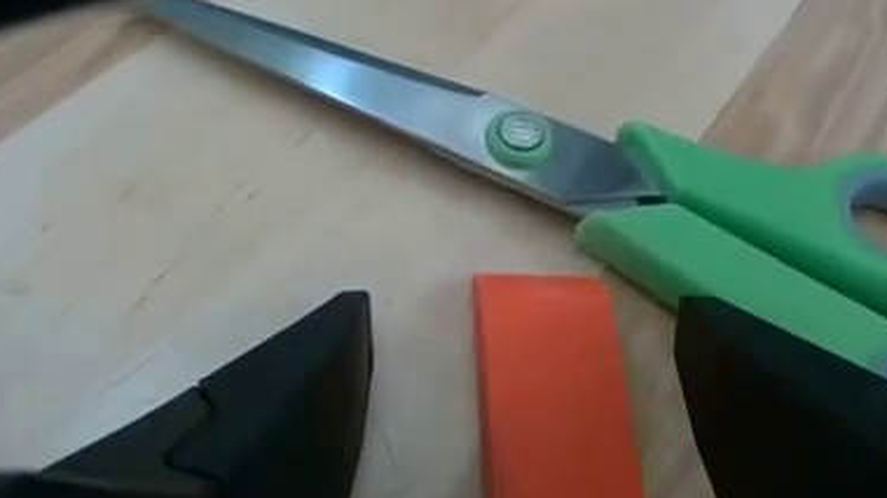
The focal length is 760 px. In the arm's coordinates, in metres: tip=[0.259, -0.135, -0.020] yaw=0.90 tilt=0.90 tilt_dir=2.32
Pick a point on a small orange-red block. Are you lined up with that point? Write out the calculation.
Small orange-red block: pixel (560, 440)
Where the gripper would land if it went straight down: (529, 333)
Offset right in the picture ≈ 0.001 m
Offset up in the picture ≈ -0.017 m
Picture right, in the arm's axes = (cos(yaw), sin(yaw)) = (cos(0.90), sin(0.90)) = (0.622, 0.783)
Picture up, in the arm's axes = (-sin(yaw), cos(yaw)) = (-0.783, 0.622)
Move = offset right × picture right + offset up × picture up = 0.001 × (0.622, 0.783) + (-0.017) × (-0.783, 0.622) = (0.014, -0.010) m
New position = tip + move = (0.259, -0.135) + (0.014, -0.010) = (0.273, -0.145) m
Distance to move = √(0.014² + (-0.010)²) = 0.017 m
Lined up (within 0.02 m)? 0.017 < 0.02, so yes
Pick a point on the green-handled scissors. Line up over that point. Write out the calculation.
Green-handled scissors: pixel (806, 244)
Where the gripper would land if it went straight down: (529, 333)
Offset right in the picture ≈ 0.041 m
Offset up in the picture ≈ 0.013 m
Picture right, in the arm's axes = (cos(yaw), sin(yaw)) = (cos(0.90), sin(0.90)) = (0.622, 0.783)
Picture up, in the arm's axes = (-sin(yaw), cos(yaw)) = (-0.783, 0.622)
Move = offset right × picture right + offset up × picture up = 0.041 × (0.622, 0.783) + 0.013 × (-0.783, 0.622) = (0.015, 0.040) m
New position = tip + move = (0.259, -0.135) + (0.015, 0.040) = (0.274, -0.095) m
Distance to move = √(0.015² + 0.040²) = 0.043 m
Lined up already (within 0.02 m)? 0.043 ≥ 0.02, so no
